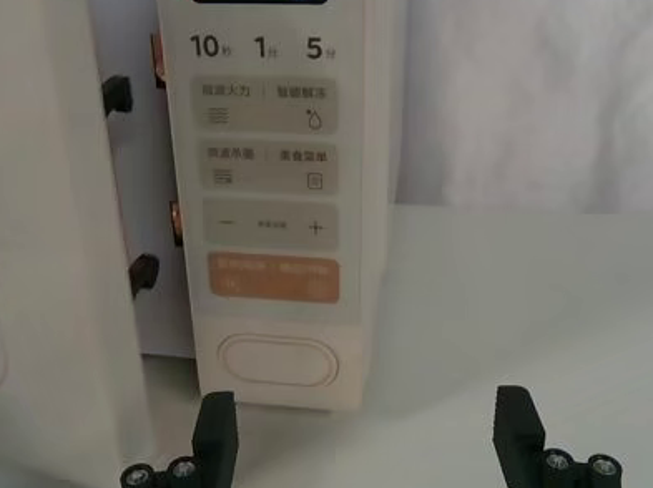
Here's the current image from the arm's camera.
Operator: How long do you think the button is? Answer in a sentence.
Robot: I make the button about 5.8 cm.
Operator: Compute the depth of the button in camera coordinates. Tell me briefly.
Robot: Approximately 30.8 cm.
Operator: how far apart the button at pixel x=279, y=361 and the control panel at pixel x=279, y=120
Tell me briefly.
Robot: About 11.9 cm.
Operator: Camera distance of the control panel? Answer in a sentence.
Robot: Its depth is about 25.8 cm.
